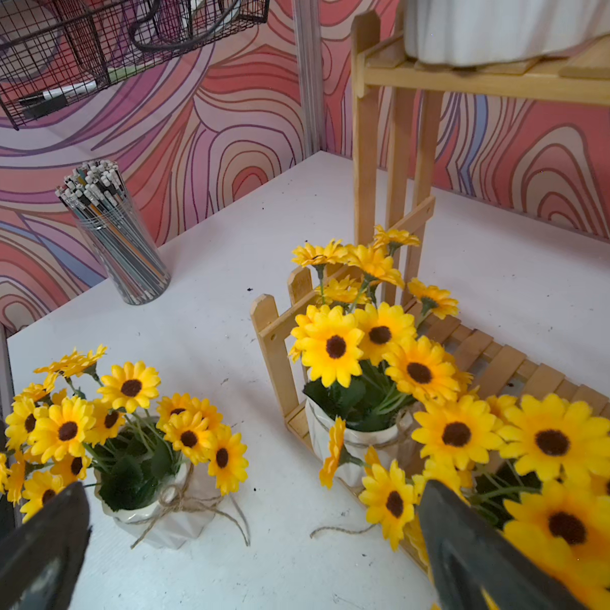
**the glazed sunflower pot at (177,528) less than 5 inches from the end effector fingertips**
no

